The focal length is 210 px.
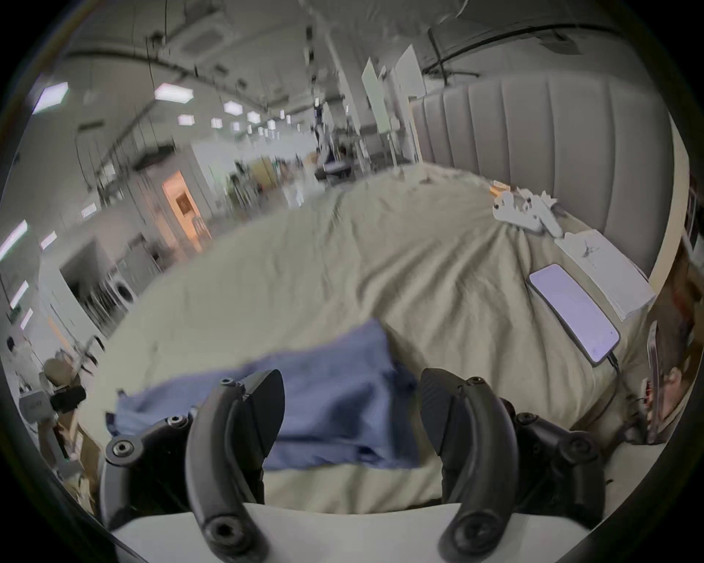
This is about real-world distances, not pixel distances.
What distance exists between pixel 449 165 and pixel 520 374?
86.0 centimetres

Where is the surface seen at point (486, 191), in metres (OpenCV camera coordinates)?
(0.388, -0.260, 0.487)

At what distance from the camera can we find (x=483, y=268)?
287 millimetres

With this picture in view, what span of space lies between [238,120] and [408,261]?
321.85 inches

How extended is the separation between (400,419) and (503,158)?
694mm

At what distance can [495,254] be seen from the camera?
30.0cm

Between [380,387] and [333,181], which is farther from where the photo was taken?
[333,181]

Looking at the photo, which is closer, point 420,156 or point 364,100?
point 420,156

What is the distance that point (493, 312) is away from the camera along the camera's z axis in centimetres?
22.7

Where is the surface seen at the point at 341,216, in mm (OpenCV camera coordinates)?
(-35, -210, 648)

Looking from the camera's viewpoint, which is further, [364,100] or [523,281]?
[364,100]

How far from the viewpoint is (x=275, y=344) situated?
1.011 ft

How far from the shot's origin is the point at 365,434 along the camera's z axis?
0.519 feet

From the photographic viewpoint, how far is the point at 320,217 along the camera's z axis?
0.71m

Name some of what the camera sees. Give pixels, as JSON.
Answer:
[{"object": "blue short-sleeved shirt", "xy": [320, 404]}, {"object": "phone", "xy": [574, 312]}]

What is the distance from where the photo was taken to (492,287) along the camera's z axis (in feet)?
0.84

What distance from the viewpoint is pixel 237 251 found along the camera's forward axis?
765 mm

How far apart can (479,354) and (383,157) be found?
5.48 m
